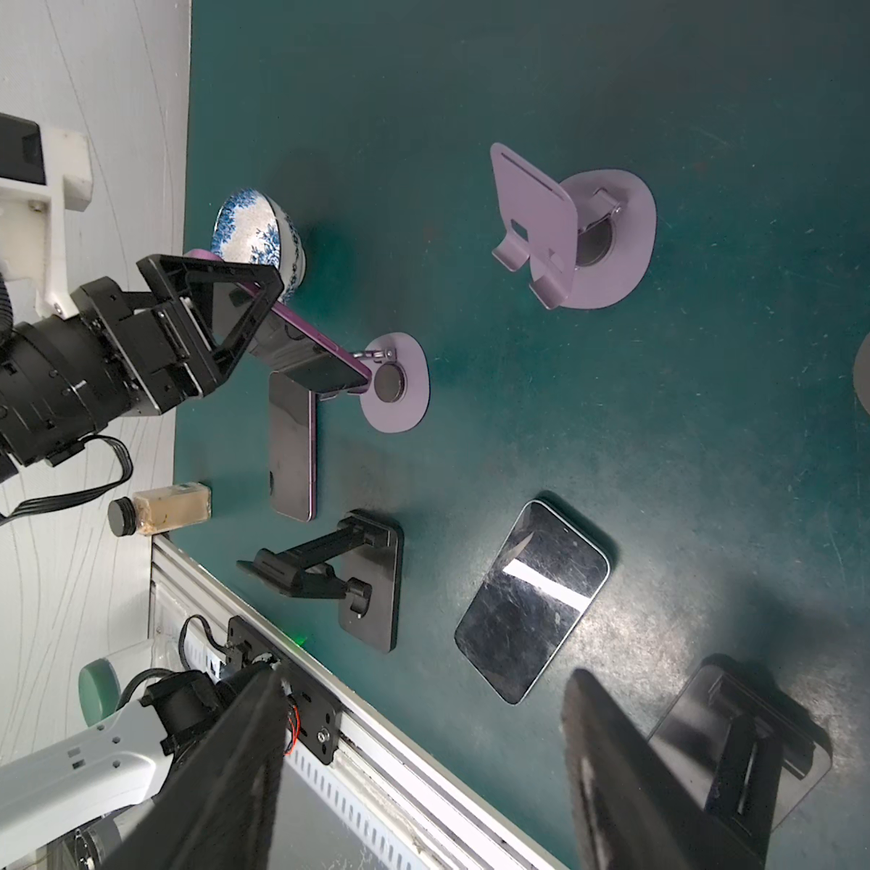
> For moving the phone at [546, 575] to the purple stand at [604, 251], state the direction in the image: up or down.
up
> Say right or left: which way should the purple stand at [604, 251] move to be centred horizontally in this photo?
left
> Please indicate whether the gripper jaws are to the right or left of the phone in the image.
left
